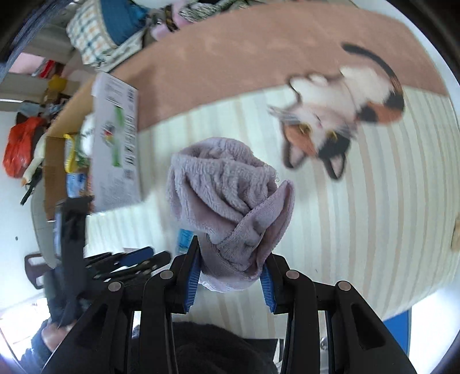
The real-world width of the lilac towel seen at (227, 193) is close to 56mm.
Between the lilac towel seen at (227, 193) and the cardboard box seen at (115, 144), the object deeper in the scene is the cardboard box.
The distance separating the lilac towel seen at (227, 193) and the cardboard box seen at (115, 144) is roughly 266mm.
